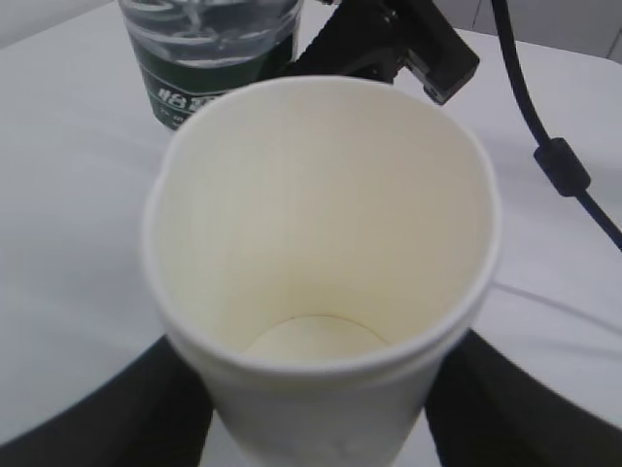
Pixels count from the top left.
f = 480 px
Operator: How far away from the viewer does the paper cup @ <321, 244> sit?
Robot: 13.8 centimetres.
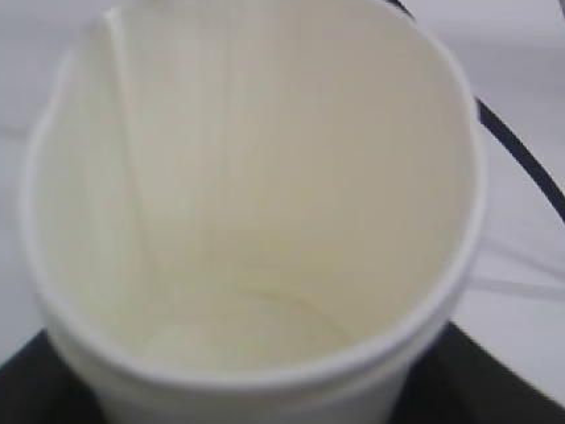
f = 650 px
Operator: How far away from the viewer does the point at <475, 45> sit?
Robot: 37.7 centimetres.
